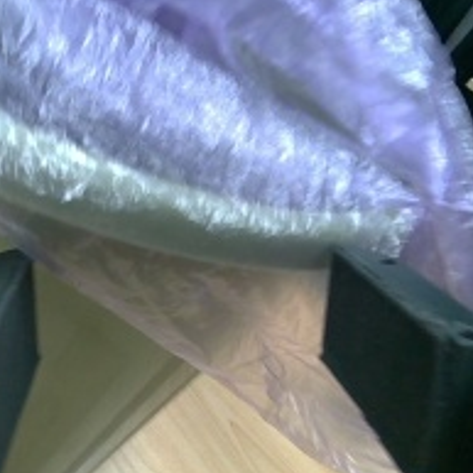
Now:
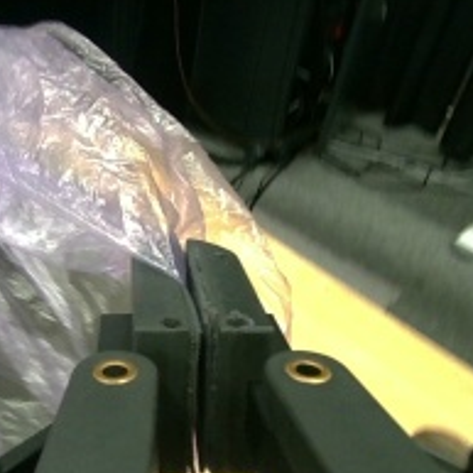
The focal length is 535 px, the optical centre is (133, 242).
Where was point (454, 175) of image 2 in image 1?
hidden
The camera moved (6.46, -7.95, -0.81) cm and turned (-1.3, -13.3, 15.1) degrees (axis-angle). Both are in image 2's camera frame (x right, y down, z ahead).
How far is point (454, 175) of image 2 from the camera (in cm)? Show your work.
Same point in image 1: hidden, so can't triangulate
Depth ≈ 174.9 cm
